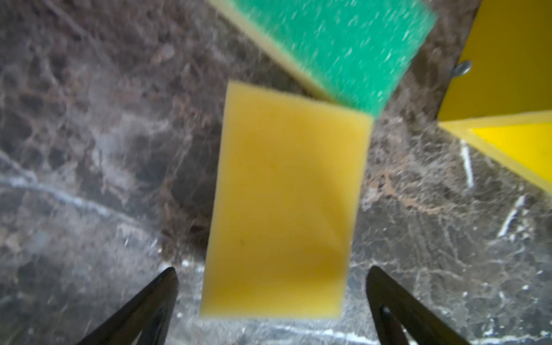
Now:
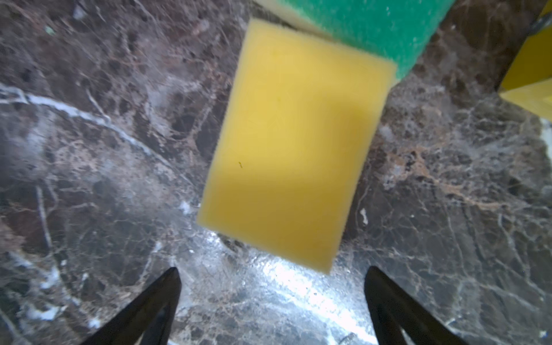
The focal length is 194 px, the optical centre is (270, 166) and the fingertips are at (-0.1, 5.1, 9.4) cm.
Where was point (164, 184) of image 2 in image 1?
[133, 248]
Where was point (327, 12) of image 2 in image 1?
[308, 54]
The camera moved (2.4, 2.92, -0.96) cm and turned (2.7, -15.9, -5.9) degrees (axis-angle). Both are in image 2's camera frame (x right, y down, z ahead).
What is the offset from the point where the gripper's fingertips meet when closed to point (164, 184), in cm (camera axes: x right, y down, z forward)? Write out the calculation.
Match in image 1: (133, 248)
Lens distortion: small
Corrected for the turn = (133, 248) rotated by (-2.7, 15.9, 5.9) degrees = (194, 236)
Parallax in y = 236 - 184 = 52 px
Pixels from centre = 236 - 166 = 70 px
Depth = (focal length * move down - pixels from centre * move ahead) / parallax = (194 * 2.92 - 70 * (-0.96)) / 52 = (566.48 - (-67.2)) / 52 = 633.68 / 52 = 12.2 cm
Right of the camera = (x - centre x) * depth / focal length = (164 - 270) * 12.2 / 194 = -6.7 cm
Down from the camera = (y - centre y) * depth / focal length = (184 - 166) * 12.2 / 194 = 1.1 cm
From the fingertips = (right, down, depth) - fingertips = (-6.7, 1.1, 12.2) - (-0.1, 5.1, 9.4) = (-6.6, -4.0, 2.8) cm
Is that point where the fingertips would close? no
